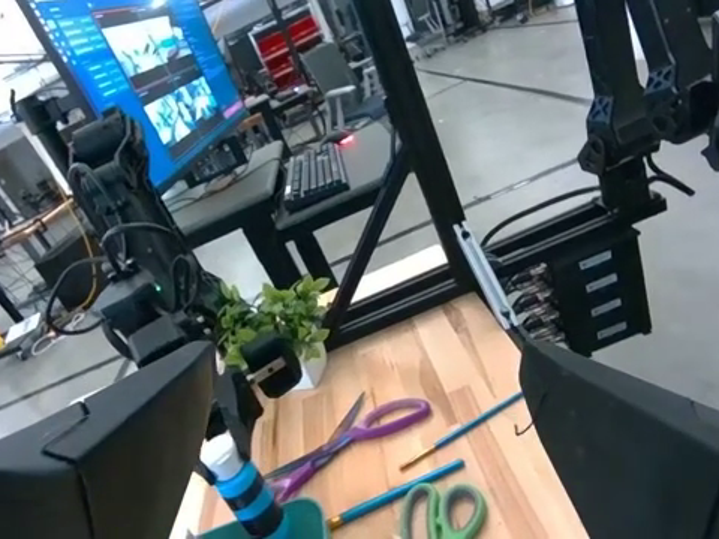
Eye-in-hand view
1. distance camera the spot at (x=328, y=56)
12 feet.
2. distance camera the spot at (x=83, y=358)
11 feet.
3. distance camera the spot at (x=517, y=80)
16 feet.
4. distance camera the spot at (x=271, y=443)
2 feet.
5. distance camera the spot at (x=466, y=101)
16 feet.
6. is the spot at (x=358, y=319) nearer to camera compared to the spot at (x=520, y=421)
No.
